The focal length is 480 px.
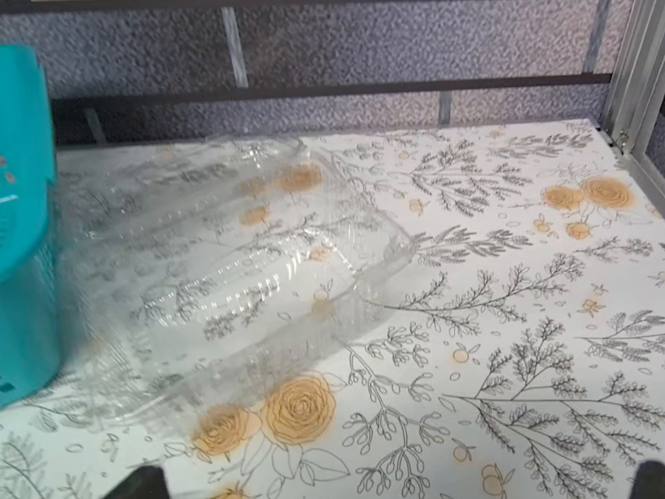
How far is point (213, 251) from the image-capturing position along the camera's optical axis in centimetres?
36.4

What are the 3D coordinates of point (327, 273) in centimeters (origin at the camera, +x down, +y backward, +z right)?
(1.5, -33.9, -0.1)

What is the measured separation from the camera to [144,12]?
45.4 centimetres

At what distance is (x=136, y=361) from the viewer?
30.7 centimetres

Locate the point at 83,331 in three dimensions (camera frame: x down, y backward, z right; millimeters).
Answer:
(47, -328, -154)

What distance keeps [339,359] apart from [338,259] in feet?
0.255

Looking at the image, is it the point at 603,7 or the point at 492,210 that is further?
the point at 603,7

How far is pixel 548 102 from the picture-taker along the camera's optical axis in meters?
0.500

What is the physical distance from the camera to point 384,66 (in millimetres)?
480

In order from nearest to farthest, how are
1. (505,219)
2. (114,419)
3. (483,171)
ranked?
1. (114,419)
2. (505,219)
3. (483,171)

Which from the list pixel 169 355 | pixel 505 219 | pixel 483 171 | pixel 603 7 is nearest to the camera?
pixel 169 355

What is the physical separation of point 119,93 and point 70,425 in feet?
1.064

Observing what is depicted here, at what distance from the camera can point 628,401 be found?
25.0 centimetres

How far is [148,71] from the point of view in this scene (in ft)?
1.590

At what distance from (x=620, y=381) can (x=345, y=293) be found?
0.174m

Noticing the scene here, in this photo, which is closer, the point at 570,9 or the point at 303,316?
the point at 303,316

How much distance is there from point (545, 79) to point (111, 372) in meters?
0.469

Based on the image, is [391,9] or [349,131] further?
[349,131]

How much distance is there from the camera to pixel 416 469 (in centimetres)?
24.2

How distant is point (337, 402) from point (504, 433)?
9.2 cm

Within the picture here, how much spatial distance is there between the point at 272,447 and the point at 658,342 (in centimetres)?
23.4

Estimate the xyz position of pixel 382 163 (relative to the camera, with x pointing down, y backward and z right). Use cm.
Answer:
(-7.3, -42.2, 4.8)

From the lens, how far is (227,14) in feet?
1.486
